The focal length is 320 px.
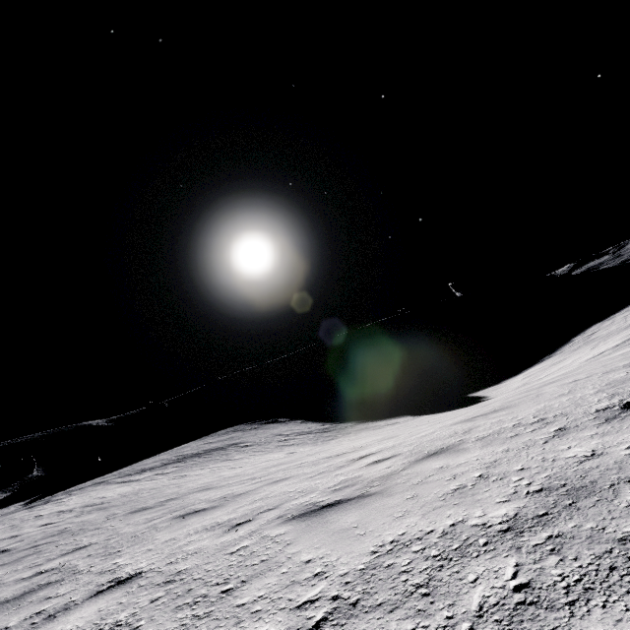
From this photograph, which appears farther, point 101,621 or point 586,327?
point 586,327

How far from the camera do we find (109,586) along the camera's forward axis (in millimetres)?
3352

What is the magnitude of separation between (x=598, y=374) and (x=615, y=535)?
6.44 m

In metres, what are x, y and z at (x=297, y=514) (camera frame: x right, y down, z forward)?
(-0.20, 2.28, 3.61)

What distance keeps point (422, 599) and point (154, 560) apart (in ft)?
12.1

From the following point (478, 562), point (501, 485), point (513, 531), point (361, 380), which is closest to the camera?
point (478, 562)

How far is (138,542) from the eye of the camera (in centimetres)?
518

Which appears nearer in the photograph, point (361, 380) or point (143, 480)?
point (143, 480)

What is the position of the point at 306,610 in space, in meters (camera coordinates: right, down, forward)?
(-0.05, 1.61, 1.71)

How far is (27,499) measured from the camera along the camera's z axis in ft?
139

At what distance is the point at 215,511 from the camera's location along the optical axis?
5781 millimetres

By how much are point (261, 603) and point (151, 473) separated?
79.7 ft

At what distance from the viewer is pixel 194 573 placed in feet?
9.37

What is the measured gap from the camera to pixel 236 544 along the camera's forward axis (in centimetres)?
324

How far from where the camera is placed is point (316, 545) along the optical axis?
2.52 metres

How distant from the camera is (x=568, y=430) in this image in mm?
3227

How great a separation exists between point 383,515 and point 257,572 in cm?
109

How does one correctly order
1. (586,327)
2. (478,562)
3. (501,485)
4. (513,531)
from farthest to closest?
(586,327), (501,485), (513,531), (478,562)

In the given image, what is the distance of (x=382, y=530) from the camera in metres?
2.38

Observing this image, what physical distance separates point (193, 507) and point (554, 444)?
6979 millimetres

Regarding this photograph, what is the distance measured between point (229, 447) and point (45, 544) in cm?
2162

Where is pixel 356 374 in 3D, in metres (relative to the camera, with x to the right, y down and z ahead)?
(10.30, 14.66, 77.56)

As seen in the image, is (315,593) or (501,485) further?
(501,485)
